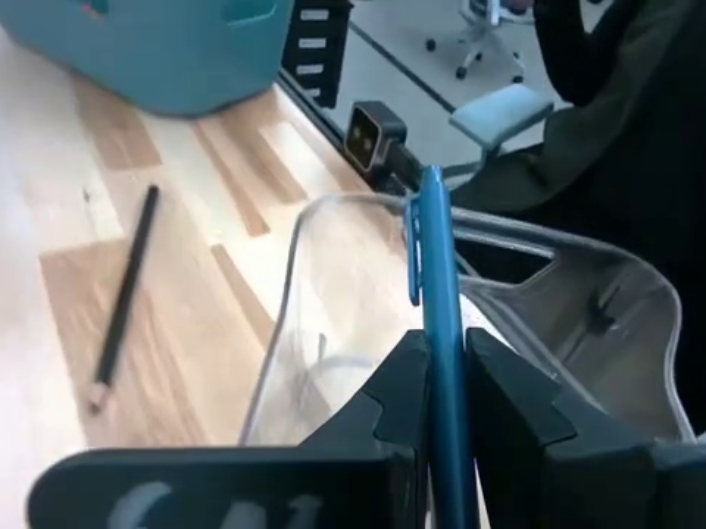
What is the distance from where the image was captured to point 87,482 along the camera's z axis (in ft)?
0.12

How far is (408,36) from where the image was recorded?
3231mm

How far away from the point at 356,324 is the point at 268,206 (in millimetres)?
125

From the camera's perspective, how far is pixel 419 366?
0.275ft

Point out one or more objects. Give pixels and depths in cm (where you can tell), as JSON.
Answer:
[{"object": "blue pen", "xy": [428, 279], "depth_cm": 10.7}, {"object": "clear tray", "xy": [602, 315]}]

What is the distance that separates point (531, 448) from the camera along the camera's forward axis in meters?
0.06

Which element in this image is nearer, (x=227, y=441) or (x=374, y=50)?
(x=227, y=441)

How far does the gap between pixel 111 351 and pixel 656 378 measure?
0.27 metres

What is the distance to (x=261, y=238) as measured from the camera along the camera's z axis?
1.121ft

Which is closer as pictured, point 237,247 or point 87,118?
point 237,247

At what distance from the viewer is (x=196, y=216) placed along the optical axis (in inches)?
13.66

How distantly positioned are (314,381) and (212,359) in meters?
0.06

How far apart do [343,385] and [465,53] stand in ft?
10.92

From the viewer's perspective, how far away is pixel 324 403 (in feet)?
0.84

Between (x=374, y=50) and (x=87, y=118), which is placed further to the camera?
(x=374, y=50)

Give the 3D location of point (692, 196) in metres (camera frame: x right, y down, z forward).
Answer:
(0.459, -0.093, 0.599)

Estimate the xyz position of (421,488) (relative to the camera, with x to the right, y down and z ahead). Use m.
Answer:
(0.012, 0.039, 0.082)

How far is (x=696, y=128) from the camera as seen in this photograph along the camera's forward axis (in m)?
0.59
